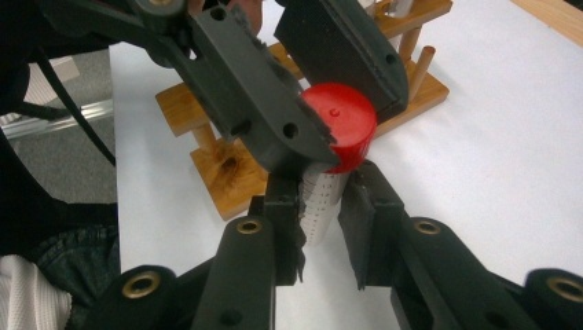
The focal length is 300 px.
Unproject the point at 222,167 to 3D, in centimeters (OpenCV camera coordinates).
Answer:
(-5.7, 0.2, 24.6)

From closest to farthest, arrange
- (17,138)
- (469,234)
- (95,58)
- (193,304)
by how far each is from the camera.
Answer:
(193,304) → (469,234) → (17,138) → (95,58)

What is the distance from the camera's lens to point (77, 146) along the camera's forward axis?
3.723ft

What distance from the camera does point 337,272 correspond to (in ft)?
0.691

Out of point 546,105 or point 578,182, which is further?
point 546,105

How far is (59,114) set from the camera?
1188 millimetres

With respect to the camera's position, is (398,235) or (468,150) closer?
(398,235)

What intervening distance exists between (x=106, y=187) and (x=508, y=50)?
1.149 m

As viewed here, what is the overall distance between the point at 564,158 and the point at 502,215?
86 mm

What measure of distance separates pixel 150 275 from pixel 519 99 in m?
0.354

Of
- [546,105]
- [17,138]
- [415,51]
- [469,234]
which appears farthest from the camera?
[17,138]

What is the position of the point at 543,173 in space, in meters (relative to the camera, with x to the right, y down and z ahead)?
(0.209, 0.008, 0.246)

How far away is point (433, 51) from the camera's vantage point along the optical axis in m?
0.228

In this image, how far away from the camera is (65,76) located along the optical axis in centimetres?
134.0

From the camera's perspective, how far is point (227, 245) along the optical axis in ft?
0.210

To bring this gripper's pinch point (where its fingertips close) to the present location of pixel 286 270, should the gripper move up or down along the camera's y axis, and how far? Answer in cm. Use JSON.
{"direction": "down", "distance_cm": 2.2}

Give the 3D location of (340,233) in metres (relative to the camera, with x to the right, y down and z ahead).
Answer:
(0.037, 0.052, 0.226)

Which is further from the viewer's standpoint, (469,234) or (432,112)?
(432,112)

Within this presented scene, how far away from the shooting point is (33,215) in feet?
1.055

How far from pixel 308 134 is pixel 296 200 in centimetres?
2.0

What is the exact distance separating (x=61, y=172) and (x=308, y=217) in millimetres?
1277

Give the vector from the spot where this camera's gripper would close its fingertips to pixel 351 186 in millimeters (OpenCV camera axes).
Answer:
(9, 0, -24)

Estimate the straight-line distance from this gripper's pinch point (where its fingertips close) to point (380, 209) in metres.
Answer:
0.042

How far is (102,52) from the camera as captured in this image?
1.452 metres

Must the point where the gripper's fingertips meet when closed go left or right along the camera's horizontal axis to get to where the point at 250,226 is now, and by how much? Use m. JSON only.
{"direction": "left", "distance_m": 0.018}

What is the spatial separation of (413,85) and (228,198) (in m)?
0.182

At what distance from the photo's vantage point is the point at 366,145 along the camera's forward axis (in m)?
0.088
